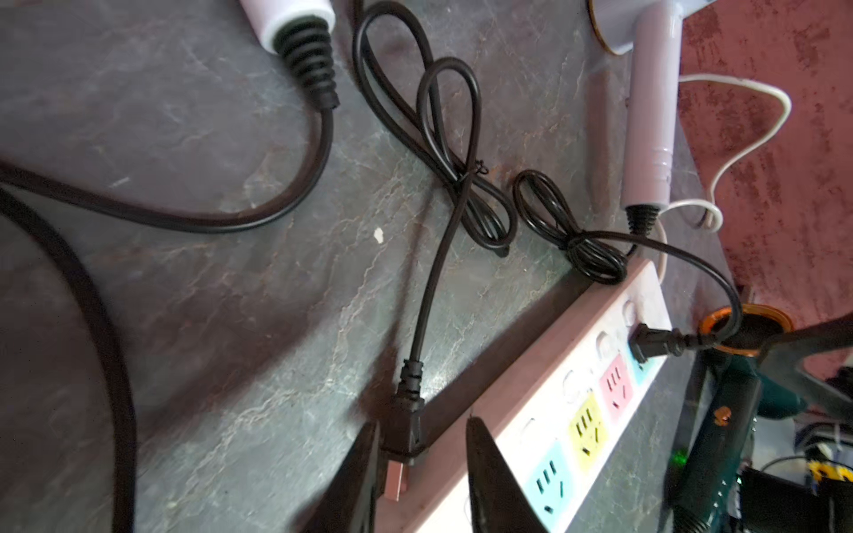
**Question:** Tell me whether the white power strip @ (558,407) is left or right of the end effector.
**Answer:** right

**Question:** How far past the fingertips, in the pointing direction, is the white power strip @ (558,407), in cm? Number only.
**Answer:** 5.6

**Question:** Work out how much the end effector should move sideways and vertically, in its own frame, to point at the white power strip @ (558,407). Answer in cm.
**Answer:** right: 7.7, down: 5.8

